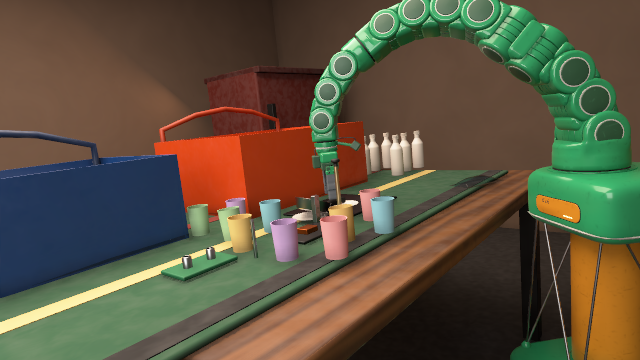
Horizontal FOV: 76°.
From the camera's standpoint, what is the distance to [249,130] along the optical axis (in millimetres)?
3259

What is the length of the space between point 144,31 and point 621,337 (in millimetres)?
3787

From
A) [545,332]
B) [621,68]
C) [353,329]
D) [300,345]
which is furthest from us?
[621,68]

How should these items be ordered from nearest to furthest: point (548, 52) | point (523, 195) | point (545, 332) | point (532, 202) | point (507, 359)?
point (548, 52), point (532, 202), point (523, 195), point (507, 359), point (545, 332)

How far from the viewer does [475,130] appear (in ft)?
11.488

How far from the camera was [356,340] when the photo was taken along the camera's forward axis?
0.622m

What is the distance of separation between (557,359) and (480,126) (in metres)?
2.561

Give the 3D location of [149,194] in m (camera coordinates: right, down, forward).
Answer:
(-0.448, 0.038, 1.076)

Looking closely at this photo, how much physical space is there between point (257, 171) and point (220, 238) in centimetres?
29.2

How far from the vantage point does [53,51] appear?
3.017 metres

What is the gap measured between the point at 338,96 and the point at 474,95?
8.799 ft

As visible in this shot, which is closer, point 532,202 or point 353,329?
point 353,329

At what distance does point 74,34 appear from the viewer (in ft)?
10.247

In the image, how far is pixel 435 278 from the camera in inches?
33.10

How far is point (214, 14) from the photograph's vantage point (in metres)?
4.096

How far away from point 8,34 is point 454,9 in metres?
3.105

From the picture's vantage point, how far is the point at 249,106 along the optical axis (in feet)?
10.533

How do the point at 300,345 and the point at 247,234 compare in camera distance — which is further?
the point at 247,234

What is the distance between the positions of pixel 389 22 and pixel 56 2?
9.932 ft

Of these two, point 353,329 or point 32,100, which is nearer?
point 353,329

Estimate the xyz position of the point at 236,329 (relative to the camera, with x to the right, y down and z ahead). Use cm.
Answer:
(-13.0, 23.3, 63.7)

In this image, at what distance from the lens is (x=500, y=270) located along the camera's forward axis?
2.612 meters

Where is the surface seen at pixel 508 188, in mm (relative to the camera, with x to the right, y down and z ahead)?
(675, 30, 1467)
